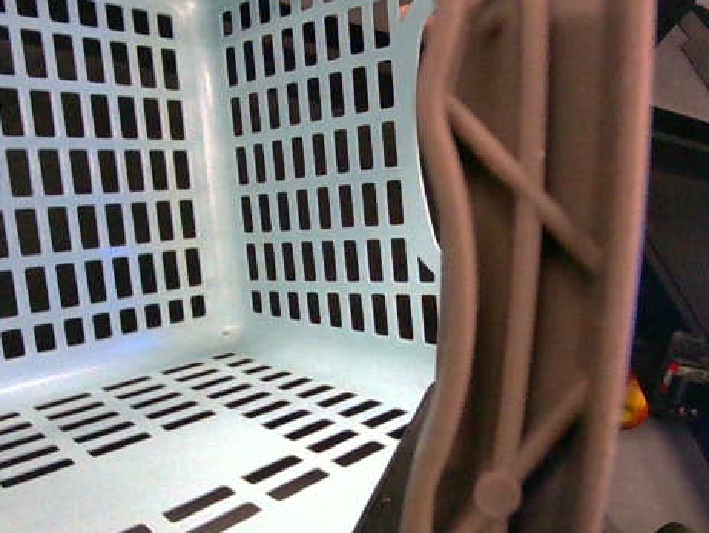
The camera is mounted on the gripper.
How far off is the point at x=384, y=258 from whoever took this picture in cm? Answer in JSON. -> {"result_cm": 29.3}
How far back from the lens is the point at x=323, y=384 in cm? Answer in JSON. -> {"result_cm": 29.5}
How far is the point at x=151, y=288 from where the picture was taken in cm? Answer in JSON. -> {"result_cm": 32.8}
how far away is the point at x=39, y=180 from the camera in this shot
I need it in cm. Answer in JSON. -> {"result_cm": 29.3}
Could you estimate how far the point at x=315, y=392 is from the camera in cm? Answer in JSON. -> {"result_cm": 28.5}
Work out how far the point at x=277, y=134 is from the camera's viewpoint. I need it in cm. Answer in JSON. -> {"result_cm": 32.2}
